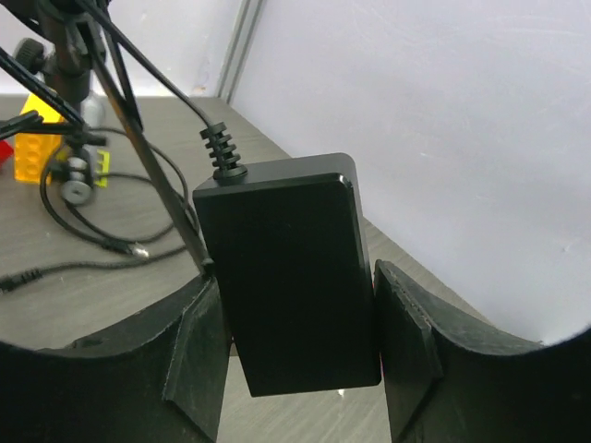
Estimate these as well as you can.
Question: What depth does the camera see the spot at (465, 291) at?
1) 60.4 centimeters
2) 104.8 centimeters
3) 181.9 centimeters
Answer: 1)

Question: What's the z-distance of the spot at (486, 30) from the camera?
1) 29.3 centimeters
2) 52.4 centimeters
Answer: 2)

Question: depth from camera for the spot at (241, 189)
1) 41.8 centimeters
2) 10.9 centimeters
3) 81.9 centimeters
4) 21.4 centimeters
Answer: 2)

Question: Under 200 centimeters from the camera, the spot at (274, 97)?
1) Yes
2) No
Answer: 1)

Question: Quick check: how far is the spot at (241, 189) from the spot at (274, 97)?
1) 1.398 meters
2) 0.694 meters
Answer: 2)

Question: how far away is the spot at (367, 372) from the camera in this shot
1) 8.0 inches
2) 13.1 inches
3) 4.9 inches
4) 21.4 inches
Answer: 3)

